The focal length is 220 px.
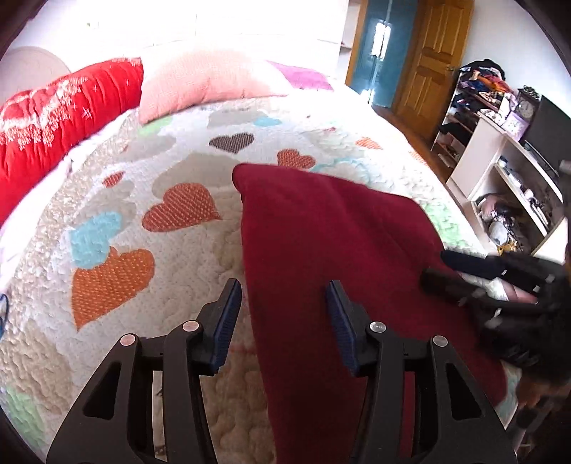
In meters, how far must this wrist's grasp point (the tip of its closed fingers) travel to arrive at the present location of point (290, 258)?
0.023

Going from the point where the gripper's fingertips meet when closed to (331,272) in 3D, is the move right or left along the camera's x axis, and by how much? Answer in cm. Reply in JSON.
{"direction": "right", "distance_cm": 3.2}

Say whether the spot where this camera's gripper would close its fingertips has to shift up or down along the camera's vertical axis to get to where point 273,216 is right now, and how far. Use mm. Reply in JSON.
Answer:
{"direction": "up", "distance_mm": 47}

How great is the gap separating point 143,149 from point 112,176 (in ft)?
0.287

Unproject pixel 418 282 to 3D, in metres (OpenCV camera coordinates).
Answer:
(0.102, 0.037, 0.140)

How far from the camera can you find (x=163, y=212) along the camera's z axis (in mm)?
234

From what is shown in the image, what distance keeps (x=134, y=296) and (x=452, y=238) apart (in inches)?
15.60

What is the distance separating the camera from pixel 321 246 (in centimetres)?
15.0

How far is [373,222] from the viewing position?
6.73 inches

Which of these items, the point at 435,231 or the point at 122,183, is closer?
the point at 435,231

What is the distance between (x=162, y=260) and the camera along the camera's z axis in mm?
192

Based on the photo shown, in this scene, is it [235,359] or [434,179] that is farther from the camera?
[434,179]

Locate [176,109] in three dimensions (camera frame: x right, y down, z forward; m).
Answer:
(-0.250, -0.293, 0.415)

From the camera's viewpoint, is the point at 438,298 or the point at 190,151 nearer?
the point at 438,298

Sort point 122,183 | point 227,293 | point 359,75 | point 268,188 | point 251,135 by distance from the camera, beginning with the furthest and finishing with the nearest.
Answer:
point 359,75, point 251,135, point 122,183, point 268,188, point 227,293

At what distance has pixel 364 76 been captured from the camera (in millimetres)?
2288

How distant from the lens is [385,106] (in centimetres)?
267.1

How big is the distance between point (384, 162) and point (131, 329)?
43.2cm

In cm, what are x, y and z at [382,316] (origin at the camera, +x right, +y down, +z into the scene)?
(6.4, 5.3, 12.4)

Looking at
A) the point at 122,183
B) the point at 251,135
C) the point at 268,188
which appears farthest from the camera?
the point at 251,135

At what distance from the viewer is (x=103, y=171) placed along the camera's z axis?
0.284 metres

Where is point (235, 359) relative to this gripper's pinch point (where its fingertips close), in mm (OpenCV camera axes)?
(-36, 62, 16)

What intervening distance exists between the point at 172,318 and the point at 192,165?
228 mm

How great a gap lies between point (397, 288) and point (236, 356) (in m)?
0.130

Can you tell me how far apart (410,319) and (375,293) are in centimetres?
3.3

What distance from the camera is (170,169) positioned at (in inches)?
11.46

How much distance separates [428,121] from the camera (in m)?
1.889
